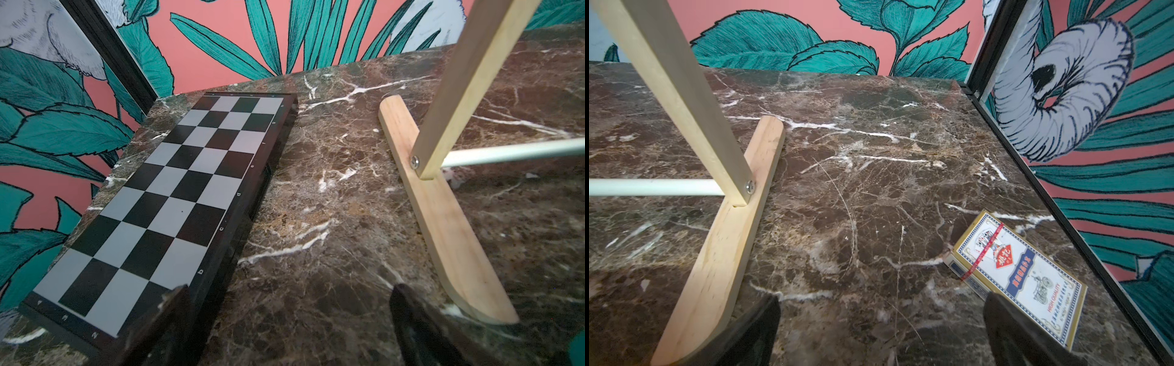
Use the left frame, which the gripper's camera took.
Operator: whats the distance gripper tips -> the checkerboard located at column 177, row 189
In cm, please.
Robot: Around 15.4 centimeters.
